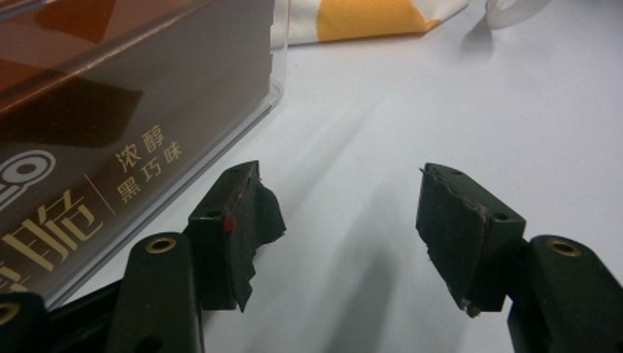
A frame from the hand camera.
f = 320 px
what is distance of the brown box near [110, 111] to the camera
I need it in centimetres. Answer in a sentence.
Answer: The distance between the camera and the brown box near [110, 111] comes out to 8.1 centimetres.
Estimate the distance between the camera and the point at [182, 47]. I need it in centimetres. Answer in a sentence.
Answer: Looking through the camera, the point at [182, 47] is about 9.3 centimetres away.
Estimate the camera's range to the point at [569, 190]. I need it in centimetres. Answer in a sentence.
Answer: In this image, the depth of the point at [569, 190] is roughly 15.4 centimetres.
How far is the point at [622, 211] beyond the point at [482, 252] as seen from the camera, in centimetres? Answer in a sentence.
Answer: Relative to the camera, the point at [622, 211] is deeper than the point at [482, 252] by 8.3 centimetres.
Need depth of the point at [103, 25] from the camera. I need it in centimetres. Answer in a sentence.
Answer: From the viewpoint of this photo, the point at [103, 25] is 7.4 centimetres away.
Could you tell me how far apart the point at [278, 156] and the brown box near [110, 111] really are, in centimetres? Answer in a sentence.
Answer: The direct distance between the point at [278, 156] and the brown box near [110, 111] works out to 7.3 centimetres.
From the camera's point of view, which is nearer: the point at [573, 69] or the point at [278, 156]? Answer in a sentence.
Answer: In this photo, of the point at [573, 69] and the point at [278, 156], the one closer to the camera is the point at [278, 156].
